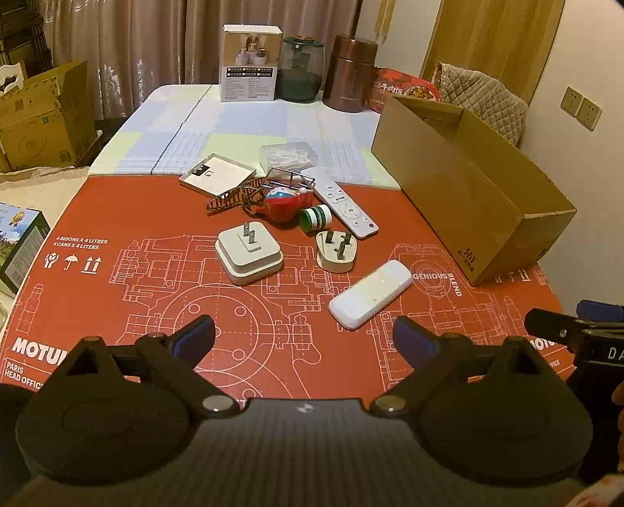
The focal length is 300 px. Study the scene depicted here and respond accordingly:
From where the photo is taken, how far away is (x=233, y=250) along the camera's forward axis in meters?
0.304

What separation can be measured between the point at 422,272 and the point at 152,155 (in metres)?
0.475

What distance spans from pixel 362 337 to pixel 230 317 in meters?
0.137

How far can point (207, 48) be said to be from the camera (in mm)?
1180

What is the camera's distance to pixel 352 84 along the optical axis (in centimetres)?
63.3

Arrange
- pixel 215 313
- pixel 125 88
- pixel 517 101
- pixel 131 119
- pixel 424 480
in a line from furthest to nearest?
1. pixel 125 88
2. pixel 517 101
3. pixel 131 119
4. pixel 215 313
5. pixel 424 480

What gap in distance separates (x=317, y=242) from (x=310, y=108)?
0.464 m

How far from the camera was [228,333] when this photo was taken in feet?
0.890

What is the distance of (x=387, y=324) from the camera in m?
0.308

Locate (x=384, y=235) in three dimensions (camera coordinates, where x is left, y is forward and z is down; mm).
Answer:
(-102, 404, -25)

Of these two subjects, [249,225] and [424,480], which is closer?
[424,480]

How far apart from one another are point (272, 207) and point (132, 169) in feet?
0.882

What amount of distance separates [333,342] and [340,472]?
249 mm

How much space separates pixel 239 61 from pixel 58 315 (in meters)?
0.612

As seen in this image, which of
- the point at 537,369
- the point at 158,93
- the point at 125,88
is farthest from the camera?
the point at 125,88

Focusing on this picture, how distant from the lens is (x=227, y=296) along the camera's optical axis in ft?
0.980

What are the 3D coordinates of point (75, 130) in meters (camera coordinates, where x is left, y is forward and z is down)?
(0.950, 0.822, -0.488)

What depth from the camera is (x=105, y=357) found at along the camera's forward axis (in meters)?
0.071

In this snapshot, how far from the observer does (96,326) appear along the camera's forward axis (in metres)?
0.239

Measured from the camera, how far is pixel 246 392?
0.777ft

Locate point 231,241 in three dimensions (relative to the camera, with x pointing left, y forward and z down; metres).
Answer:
(0.087, 0.311, -0.013)

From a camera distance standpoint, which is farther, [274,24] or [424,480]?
[274,24]
